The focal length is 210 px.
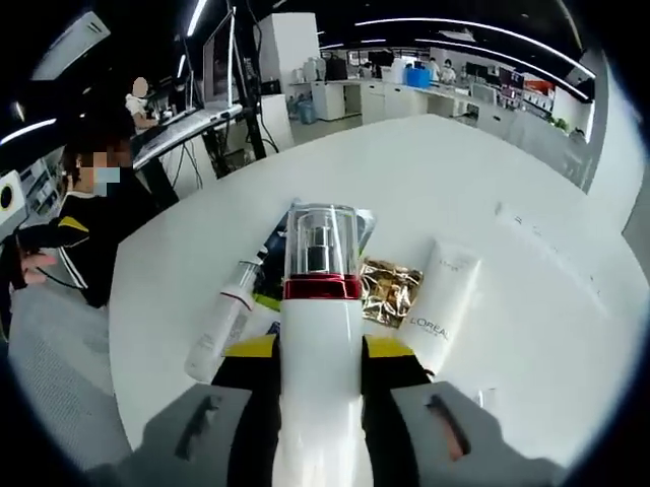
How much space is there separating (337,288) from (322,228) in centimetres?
3.0

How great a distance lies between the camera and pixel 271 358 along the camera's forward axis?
0.081 metres

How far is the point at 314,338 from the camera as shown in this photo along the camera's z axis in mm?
84

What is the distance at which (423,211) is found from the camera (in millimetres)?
265

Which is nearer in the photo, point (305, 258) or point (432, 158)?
point (305, 258)

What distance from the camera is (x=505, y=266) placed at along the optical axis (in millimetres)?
184

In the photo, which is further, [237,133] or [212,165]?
[237,133]

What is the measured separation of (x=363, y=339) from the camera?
0.101 metres

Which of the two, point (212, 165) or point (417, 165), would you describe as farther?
point (212, 165)

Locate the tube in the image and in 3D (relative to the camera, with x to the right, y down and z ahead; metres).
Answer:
(440, 304), at (0.094, 0.050, 0.149)

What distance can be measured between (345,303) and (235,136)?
9.100ft

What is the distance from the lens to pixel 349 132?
0.526 m

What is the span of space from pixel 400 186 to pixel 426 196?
4.4cm

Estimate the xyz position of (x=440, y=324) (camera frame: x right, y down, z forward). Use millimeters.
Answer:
(88, 61, 135)

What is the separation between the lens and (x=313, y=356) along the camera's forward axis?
0.268 ft

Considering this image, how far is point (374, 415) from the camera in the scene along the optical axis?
6.1 cm

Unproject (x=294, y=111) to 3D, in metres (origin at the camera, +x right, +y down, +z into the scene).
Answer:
(-0.516, -2.295, 3.202)

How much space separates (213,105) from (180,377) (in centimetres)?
58.3
